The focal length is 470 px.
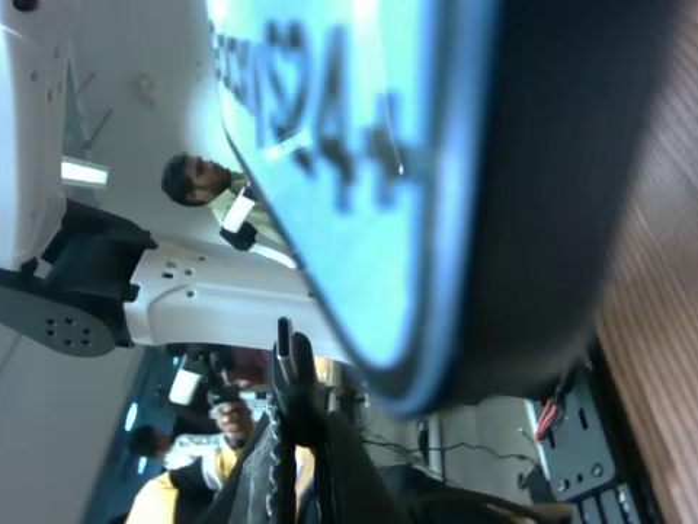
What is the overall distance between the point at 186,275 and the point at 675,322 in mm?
328

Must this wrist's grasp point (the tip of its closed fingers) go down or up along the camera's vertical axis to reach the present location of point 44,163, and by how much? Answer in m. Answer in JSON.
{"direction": "up", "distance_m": 0.090}

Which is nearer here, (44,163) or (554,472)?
(44,163)

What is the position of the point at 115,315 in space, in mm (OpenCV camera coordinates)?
(-157, 36, 308)

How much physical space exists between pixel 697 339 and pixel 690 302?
0.081 ft

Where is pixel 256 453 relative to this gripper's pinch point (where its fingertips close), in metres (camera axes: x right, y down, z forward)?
(-0.008, -0.005, -0.022)

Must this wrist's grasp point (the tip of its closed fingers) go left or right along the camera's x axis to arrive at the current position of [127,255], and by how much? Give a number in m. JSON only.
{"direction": "left", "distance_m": 0.153}

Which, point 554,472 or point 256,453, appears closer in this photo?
point 256,453

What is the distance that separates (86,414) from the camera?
14.293ft

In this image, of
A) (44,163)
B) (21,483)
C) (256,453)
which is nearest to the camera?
(256,453)

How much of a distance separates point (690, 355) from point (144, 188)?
4445 millimetres

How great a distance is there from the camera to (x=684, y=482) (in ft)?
0.950

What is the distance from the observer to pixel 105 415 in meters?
4.582

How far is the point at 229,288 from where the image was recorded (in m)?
0.325

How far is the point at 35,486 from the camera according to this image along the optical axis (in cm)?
378.8

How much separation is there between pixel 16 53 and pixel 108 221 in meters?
0.162

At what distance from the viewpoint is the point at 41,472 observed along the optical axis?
385.8 centimetres

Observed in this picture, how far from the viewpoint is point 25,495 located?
3.697 meters

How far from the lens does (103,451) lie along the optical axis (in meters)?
4.505

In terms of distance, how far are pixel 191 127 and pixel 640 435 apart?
409.8cm

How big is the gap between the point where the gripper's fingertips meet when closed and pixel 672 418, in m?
0.303

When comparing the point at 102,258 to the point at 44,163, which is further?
the point at 102,258

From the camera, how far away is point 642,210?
1.201ft

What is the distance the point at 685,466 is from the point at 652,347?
2.99 inches

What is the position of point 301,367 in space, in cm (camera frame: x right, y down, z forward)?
(-0.9, 2.0, 8.9)

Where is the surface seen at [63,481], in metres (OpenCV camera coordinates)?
(-2.563, 1.965, 4.054)

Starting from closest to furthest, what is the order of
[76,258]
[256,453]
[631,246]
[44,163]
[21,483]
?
[256,453]
[44,163]
[76,258]
[631,246]
[21,483]
